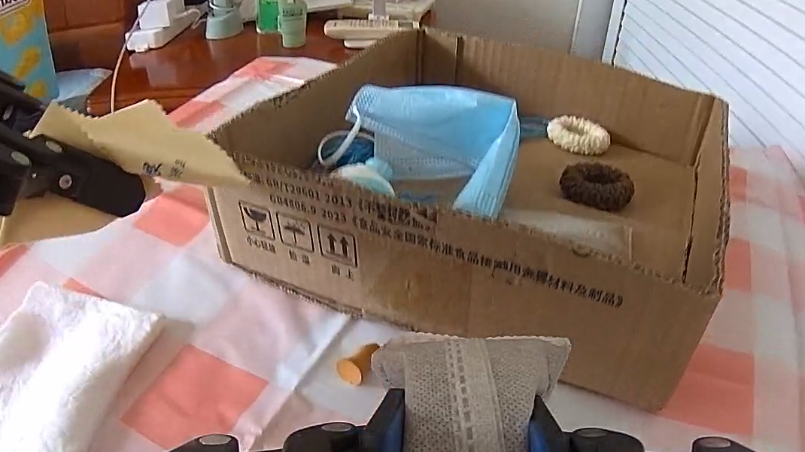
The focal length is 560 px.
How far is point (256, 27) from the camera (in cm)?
80.6
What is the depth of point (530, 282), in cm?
22.4
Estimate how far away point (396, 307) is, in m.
0.266
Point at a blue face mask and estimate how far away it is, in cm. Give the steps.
Position in the image: (432, 131)
Edge pixels: (350, 120), (514, 162)
Apparent size = √((514 - 350)² + (162 - 120)²) = 169 px
Real size ≈ 9.8 cm
Depth = focal length × real size / apparent size = 560 × 9.8 / 169 = 32.5 cm
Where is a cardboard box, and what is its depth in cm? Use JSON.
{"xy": [423, 267], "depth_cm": 24.3}
